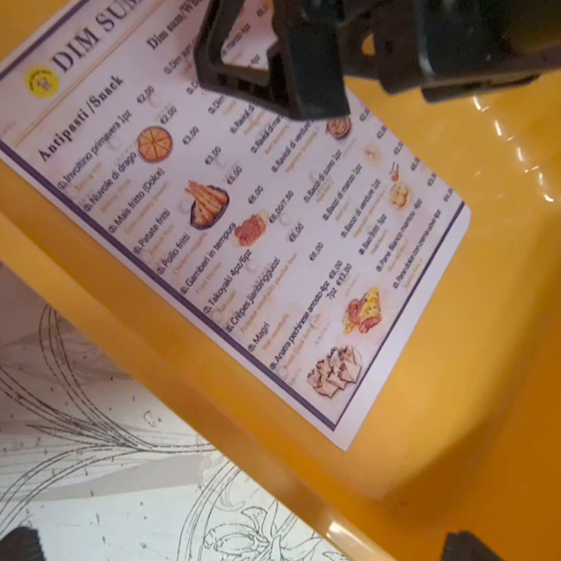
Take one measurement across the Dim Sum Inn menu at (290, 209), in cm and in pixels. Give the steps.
Real span ≈ 20.8 cm
Opposite edges: (61, 12), (417, 319)
Span in the image = sqrt((417 - 61)^2 + (319 - 12)^2) = 470 px
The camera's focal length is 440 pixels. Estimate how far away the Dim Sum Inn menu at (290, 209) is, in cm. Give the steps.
Depth = focal length * real span / span in the image = 440 * 20.8 / 470 = 19.5 cm
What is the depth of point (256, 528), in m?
0.19
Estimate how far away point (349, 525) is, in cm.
12.2
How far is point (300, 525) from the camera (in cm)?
19.2
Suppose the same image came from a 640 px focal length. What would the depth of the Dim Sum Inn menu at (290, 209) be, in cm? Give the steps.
Depth = focal length * real span / span in the image = 640 * 20.8 / 470 = 28.3 cm
